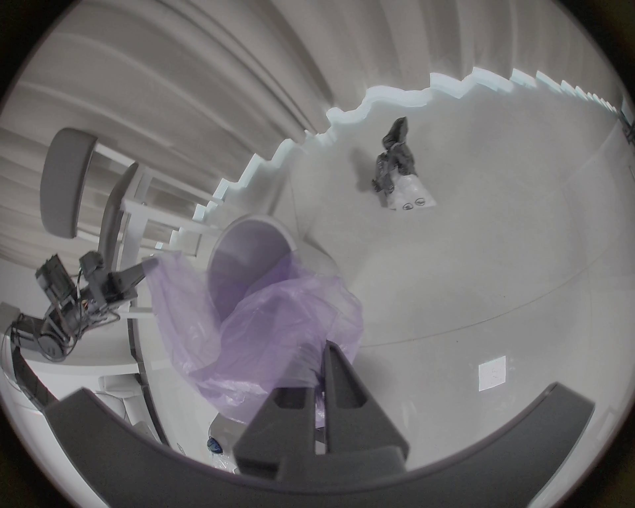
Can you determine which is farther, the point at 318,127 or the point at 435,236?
the point at 318,127

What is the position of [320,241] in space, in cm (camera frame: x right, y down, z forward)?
(1.0, -3.7, 47.4)

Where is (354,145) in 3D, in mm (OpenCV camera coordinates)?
(118, -342, 478)

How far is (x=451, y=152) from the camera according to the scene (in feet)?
1.110

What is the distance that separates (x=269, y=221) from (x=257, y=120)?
1.602 feet

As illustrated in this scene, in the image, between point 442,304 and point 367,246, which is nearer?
point 442,304

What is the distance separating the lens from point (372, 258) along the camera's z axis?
0.402 m

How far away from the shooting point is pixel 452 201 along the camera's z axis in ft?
1.081

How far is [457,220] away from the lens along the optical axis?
1.049 ft

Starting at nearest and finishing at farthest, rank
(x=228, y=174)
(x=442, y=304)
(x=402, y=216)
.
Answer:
(x=442, y=304) → (x=402, y=216) → (x=228, y=174)

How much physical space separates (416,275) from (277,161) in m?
0.629

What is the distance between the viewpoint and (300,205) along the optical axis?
531 mm

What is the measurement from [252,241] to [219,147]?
506mm

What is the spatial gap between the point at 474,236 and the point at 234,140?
84.4 cm

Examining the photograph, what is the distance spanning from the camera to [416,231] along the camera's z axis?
36.2cm

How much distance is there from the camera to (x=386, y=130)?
0.436 metres

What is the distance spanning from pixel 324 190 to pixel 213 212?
2.079 ft

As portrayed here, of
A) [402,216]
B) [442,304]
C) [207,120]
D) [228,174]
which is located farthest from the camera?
[228,174]

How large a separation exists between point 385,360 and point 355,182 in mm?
467

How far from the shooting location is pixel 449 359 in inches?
11.00

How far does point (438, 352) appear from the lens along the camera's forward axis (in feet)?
0.966

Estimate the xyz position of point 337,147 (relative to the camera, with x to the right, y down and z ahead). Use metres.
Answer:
(0.066, -0.352, 0.506)

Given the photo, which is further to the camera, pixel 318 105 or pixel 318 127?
pixel 318 127
